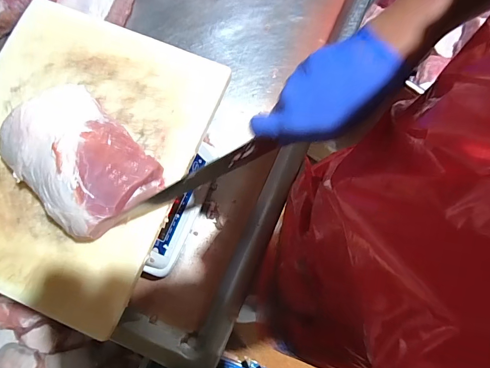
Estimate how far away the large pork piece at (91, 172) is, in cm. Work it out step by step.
Edge pixels: (18, 105), (126, 213)
Actual size ≈ 17.9 cm
Size in pixels = √((126 − 18)² + (213 − 105)²) = 153 px
Focal length ≈ 340 px
Distance from the camera = focal length × actual size / size in pixels = 340 × 17.9 / 153 = 39.8 cm
